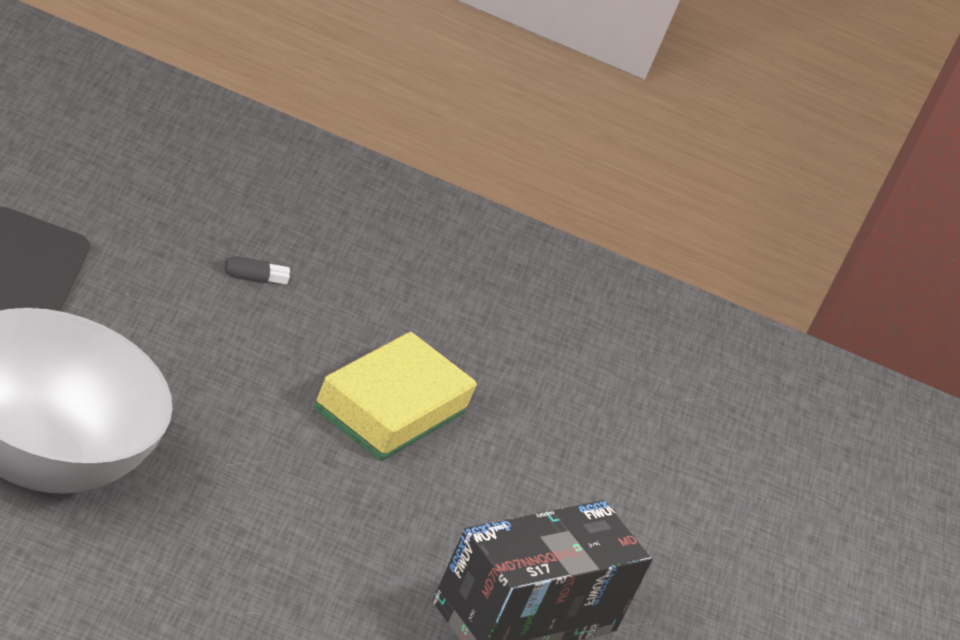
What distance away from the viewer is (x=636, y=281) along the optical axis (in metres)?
2.23

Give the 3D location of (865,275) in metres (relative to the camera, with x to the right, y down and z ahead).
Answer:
(0.392, -0.045, 2.917)

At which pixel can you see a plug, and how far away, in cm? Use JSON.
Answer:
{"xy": [255, 270], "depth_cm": 205.8}

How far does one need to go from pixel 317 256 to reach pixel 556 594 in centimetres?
40.6

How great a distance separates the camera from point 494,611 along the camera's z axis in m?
1.80

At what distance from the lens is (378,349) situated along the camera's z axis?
6.564ft

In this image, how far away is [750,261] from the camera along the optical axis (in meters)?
3.89

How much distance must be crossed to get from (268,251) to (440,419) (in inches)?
8.07

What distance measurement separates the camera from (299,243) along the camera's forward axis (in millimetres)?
2122

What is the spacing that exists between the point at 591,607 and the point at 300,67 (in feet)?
6.97

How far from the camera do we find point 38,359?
73.71 inches

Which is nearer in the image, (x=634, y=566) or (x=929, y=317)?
(x=634, y=566)

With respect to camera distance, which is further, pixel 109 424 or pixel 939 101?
pixel 939 101

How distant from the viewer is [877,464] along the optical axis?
2147 millimetres

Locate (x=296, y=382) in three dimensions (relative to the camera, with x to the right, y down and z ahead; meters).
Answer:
(-0.127, 0.043, 1.991)

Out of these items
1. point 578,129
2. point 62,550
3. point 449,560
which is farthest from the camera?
point 578,129

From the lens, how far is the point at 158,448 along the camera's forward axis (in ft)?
6.19

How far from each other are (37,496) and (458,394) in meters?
0.33
